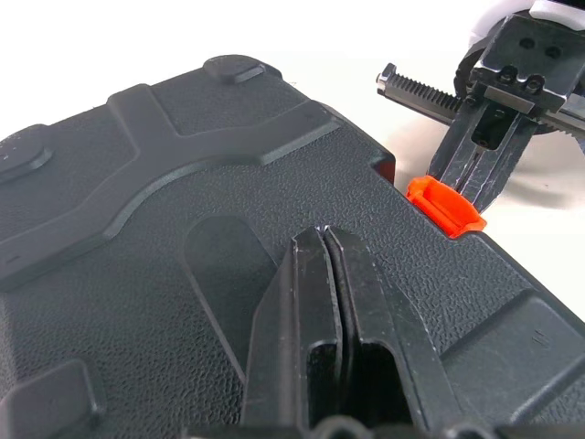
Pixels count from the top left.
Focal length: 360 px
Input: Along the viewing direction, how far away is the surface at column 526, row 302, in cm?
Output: 8.9 centimetres
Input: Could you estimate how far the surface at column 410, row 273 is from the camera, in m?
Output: 0.096 metres
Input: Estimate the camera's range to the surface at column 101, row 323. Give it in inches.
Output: 3.7 inches
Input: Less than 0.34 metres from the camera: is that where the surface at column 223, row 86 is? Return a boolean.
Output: true
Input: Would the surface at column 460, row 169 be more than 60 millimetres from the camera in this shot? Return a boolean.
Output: true
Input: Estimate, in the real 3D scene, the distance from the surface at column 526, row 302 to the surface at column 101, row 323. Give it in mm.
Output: 109 millimetres
